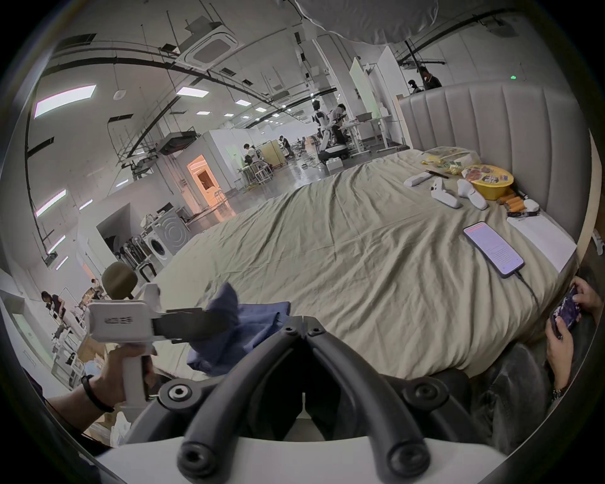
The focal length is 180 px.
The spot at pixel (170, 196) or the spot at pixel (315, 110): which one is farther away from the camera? The spot at pixel (170, 196)
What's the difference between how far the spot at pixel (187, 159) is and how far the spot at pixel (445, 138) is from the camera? Approx. 5.56 m
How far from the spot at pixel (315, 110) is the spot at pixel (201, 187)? Approx. 5.74 m
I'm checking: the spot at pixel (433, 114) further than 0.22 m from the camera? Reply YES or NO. YES
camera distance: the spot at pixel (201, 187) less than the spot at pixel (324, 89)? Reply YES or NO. NO
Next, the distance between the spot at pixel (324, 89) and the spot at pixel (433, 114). Approx. 6.96 m
